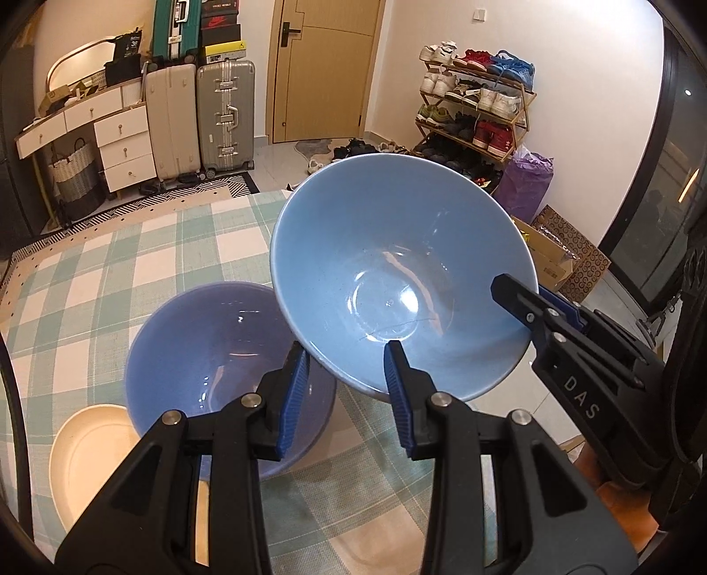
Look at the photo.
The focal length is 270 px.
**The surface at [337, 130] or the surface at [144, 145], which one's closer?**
the surface at [144, 145]

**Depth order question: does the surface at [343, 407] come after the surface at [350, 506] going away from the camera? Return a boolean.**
true

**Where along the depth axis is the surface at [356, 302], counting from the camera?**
205 mm

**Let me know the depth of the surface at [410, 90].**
2265 mm

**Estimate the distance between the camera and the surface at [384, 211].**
215 mm

